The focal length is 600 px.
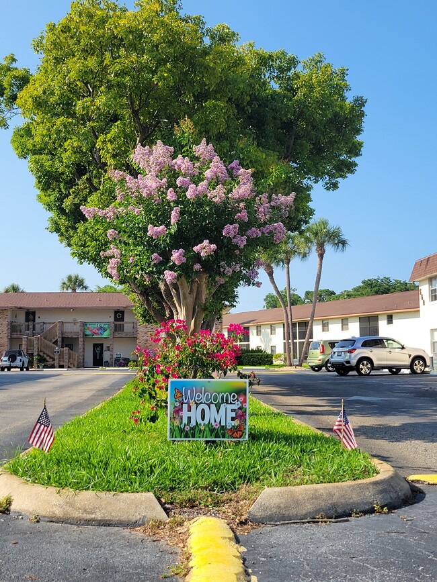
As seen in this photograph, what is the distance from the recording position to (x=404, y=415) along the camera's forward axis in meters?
12.9

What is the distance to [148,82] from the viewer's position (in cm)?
1421

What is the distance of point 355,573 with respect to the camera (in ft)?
13.4

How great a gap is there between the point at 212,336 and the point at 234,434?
1.48 m

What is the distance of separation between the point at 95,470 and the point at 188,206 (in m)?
6.27

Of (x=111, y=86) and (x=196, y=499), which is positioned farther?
(x=111, y=86)

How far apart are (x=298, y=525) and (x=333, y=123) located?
1530 centimetres

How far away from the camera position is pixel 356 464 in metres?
6.54

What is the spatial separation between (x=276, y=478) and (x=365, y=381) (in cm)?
1915

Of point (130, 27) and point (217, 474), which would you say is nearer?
point (217, 474)

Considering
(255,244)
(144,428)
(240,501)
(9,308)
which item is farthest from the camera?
(9,308)

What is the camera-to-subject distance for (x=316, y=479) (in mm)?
5992

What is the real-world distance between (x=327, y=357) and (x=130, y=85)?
2503 centimetres

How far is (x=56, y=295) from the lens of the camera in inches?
2293

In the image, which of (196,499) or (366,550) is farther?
(196,499)

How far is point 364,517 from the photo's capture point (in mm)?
5484

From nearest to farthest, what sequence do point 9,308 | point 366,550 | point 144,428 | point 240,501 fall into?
1. point 366,550
2. point 240,501
3. point 144,428
4. point 9,308

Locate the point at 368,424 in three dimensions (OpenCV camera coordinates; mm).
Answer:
(2914, 2594, 11656)

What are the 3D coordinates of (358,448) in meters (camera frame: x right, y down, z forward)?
(1.75, 1.98, 7.53)

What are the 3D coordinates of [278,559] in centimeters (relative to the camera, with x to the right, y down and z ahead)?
(44, 197, 440)

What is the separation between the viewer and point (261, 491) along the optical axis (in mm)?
5750

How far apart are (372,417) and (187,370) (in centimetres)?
614

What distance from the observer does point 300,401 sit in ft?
55.5
